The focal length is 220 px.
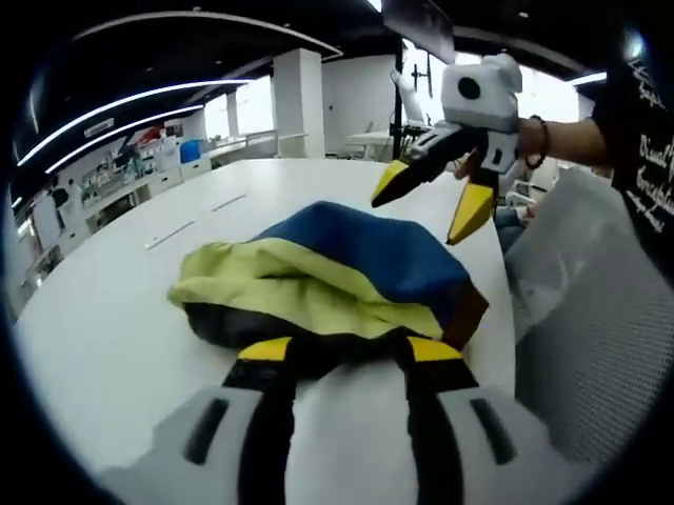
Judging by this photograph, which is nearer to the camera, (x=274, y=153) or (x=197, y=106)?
(x=274, y=153)

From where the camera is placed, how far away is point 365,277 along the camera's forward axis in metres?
0.153

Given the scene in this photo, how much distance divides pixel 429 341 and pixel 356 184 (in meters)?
0.478

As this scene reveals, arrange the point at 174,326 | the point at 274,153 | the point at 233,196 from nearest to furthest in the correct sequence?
the point at 174,326 → the point at 233,196 → the point at 274,153

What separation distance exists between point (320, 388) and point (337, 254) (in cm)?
10.2

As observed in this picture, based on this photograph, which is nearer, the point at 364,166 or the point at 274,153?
the point at 364,166

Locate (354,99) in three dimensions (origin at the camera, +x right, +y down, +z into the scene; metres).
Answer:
(0.168, -3.400, 4.301)

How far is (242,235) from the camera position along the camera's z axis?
0.337 m

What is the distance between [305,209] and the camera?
0.578ft

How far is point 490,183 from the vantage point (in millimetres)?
143

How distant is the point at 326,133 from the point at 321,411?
568.6 cm

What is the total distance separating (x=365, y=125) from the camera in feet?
14.829

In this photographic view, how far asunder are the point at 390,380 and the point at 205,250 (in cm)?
18.9

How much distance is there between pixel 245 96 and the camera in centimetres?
465.7

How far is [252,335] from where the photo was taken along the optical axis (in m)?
0.129

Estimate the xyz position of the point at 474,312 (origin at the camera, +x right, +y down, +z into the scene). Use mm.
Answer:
(89, 46, 133)

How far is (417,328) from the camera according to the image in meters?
0.144

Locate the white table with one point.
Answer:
(116, 316)
